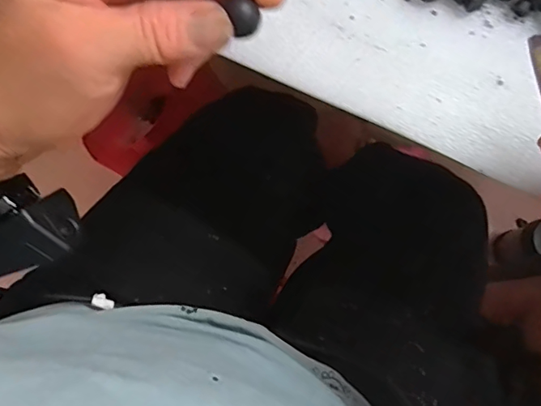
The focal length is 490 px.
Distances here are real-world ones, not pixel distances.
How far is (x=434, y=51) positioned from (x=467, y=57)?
1.8 centimetres

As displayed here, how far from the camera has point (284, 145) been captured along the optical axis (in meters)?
0.49

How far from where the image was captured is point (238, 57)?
270 mm

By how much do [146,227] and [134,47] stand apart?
300 millimetres

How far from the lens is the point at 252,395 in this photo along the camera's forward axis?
27.4 cm

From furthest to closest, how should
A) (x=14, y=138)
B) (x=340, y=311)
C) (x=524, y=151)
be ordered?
(x=340, y=311) > (x=524, y=151) > (x=14, y=138)

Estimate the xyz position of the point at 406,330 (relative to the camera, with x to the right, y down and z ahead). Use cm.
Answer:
(11.8, 11.0, 41.4)

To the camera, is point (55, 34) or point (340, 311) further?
point (340, 311)

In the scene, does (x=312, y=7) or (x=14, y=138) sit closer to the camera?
(x=14, y=138)

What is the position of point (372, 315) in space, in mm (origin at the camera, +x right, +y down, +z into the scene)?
(93, 102, 436)

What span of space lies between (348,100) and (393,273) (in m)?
0.23

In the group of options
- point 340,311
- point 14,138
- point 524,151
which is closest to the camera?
point 14,138

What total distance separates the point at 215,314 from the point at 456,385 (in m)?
0.20

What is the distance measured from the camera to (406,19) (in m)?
0.27

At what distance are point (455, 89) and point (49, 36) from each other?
0.20 m

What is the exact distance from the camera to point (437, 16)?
263 millimetres

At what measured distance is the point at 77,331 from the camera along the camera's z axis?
0.902ft

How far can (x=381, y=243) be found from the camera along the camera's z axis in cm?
46.9

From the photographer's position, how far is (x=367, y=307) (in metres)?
0.44

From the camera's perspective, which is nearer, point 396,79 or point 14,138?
point 14,138

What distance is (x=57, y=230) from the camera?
244mm

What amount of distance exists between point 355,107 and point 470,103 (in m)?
0.06

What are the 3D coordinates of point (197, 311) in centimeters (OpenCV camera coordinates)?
(-5.4, 8.1, 36.5)
